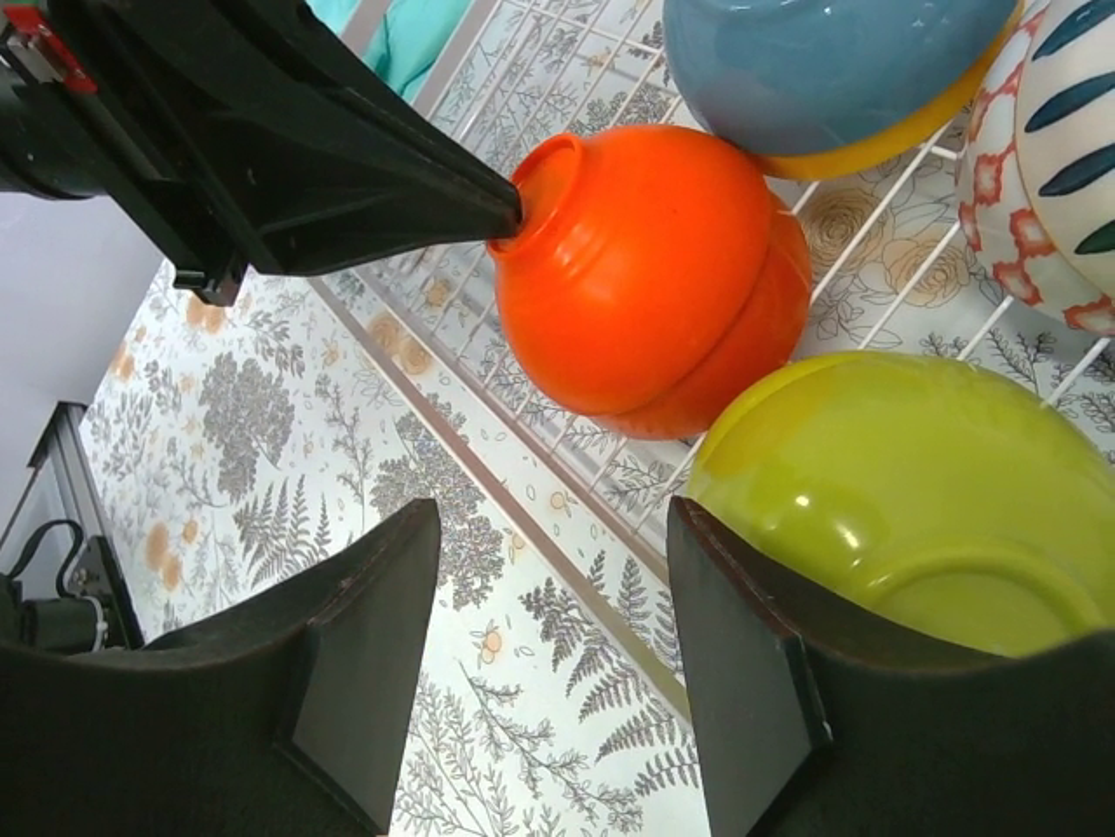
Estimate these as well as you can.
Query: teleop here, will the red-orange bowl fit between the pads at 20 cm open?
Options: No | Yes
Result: Yes
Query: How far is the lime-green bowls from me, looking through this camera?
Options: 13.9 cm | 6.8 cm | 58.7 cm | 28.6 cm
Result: 13.9 cm
